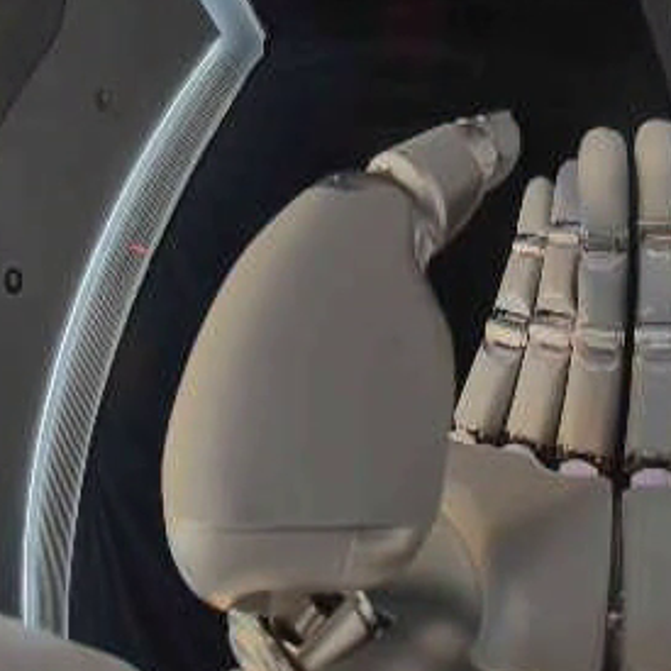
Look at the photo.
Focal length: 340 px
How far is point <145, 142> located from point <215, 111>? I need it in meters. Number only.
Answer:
0.32
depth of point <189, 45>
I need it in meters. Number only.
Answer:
1.21
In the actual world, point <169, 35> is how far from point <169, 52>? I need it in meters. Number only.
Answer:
0.07
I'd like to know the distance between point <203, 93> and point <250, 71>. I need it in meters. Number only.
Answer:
0.24
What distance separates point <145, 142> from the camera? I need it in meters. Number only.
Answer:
1.21
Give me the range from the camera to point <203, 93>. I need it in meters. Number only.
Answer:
1.26
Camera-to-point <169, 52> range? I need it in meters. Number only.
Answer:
1.19
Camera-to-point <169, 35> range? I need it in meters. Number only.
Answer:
1.17
